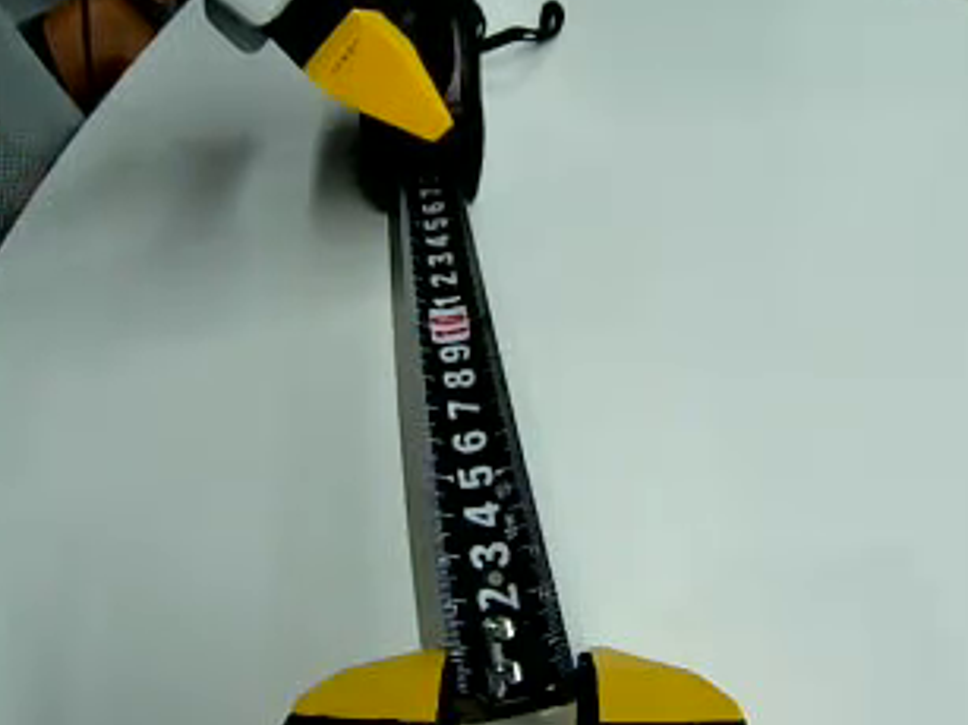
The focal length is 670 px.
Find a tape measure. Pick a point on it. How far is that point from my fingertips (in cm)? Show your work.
Where the fingertips would meet: pixel (540, 629), depth ≈ 12.5 cm
Tape measure: pixel (480, 543), depth ≈ 12.8 cm
Ahead = object depth - fingertip depth = 12.8 - 12.5 = 0.3 cm
Right of the fingertips ≈ -1.2 cm
Down from the fingertips ≈ -1.8 cm
Total distance = sqrt(ahead^2 + right^2 + down^2) = sqrt(0.3^2 + (-1.2)^2 + (-1.8)^2) = 2.2 cm
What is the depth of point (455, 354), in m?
0.17
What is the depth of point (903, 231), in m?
0.24
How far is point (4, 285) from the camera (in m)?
0.21
